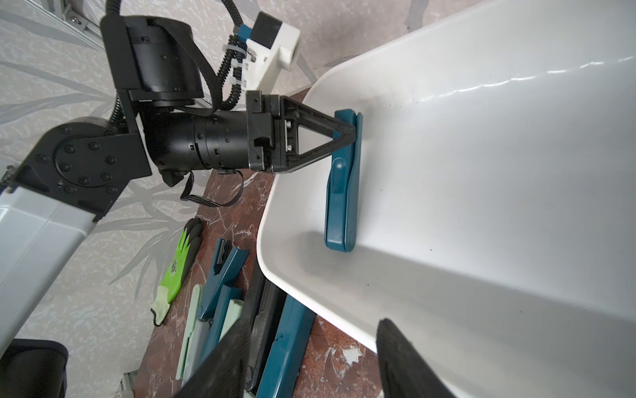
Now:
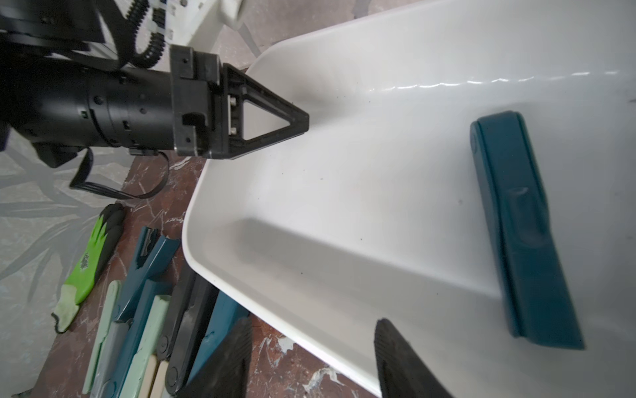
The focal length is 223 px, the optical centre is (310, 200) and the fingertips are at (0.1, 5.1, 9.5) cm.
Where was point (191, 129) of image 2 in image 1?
[260, 149]
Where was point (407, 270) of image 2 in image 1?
[489, 282]
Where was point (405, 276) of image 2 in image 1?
[485, 290]
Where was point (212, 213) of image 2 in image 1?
[280, 226]
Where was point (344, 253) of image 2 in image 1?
[412, 265]
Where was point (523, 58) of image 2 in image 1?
out of view
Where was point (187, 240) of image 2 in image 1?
[260, 251]
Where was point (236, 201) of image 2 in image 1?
[299, 215]
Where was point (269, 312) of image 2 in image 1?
[344, 321]
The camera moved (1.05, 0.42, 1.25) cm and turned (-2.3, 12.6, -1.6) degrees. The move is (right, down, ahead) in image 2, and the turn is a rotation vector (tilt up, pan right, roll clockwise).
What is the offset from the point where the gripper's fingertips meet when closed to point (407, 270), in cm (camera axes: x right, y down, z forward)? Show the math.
Same point in image 1: (489, 282)
Lens distortion: small
With the camera's turn undone = (489, 282) rotated by (2.3, -12.6, 1.6) degrees = (416, 266)
Disparity in x = 416 − 407 = 9 px, too small to triangulate
Depth ≈ 18.5 cm
Right of the camera ≈ 8.1 cm
Down from the camera ≈ 5.4 cm
Offset = (right, down, depth) − fingertips = (8.1, 5.4, 18.5) − (0.1, 5.1, 9.5) = (8.0, 0.3, 9.0) cm
Between the fingers? no
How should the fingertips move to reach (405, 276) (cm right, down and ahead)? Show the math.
Same point in image 1: (485, 290)
Lens distortion: small
With the camera's turn undone = (485, 290) rotated by (2.3, -12.6, 1.6) degrees = (413, 273)
Disparity in x = 413 − 405 = 8 px, too small to triangulate
Depth ≈ 18.5 cm
Right of the camera ≈ 7.9 cm
Down from the camera ≈ 5.9 cm
Offset = (right, down, depth) − fingertips = (7.9, 5.9, 18.5) − (0.1, 5.1, 9.5) = (7.8, 0.8, 9.0) cm
Between the fingers? no
